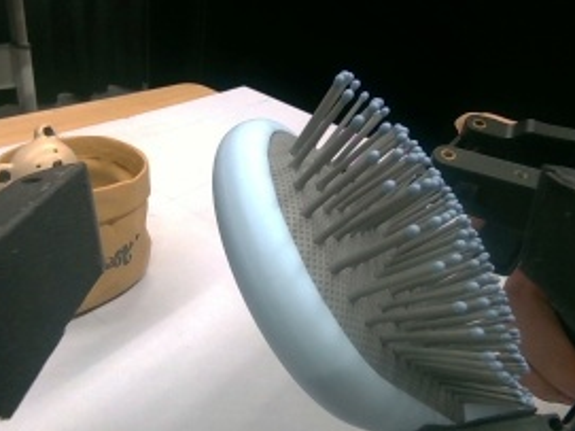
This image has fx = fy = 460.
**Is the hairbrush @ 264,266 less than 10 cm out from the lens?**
Yes

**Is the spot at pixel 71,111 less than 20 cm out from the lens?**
No

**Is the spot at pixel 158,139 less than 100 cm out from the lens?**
Yes

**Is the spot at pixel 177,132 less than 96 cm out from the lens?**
Yes

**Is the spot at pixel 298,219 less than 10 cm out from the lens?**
Yes

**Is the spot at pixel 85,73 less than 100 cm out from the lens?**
No

